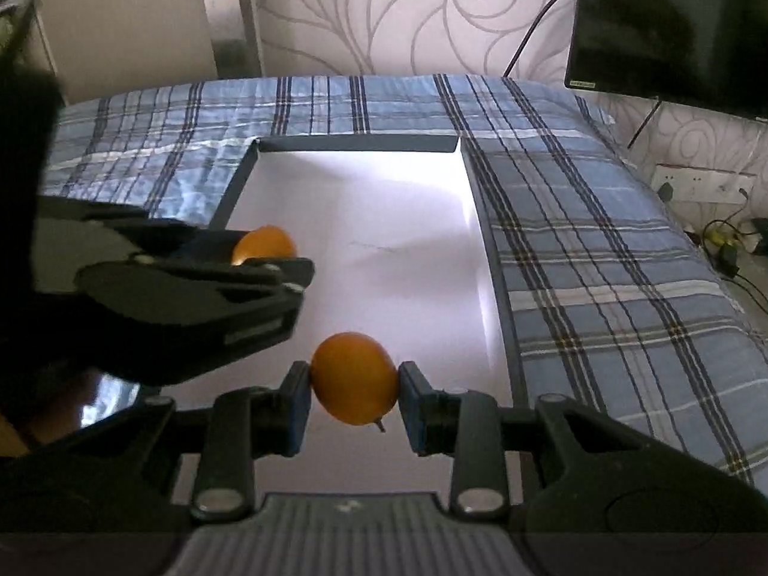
**Question:** Suppose a radar at the camera lens pinged once. Would the echo off the small orange at [352, 372] arrive after the echo off the socket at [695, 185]?
a. no
b. yes
**Answer:** a

**Question:** If the wrist camera rolled 180 degrees about its lens axis, on which side of the small orange at [352, 372] would the socket appear, right or left?
a. right
b. left
**Answer:** b

**Question:** To slide the socket toward the centre of the photo, which side of it should you push on, left or right?
a. right
b. left
**Answer:** a

**Question:** If the photo is trimmed a little at a time from the bottom, which of the socket or the small orange at [352, 372] gets cut off first?
a. the small orange
b. the socket
**Answer:** a

**Question:** Scanning the photo bottom row first and moving up, which gets encountered earlier, the small orange at [352, 372] or the socket?
a. the small orange
b. the socket
**Answer:** a

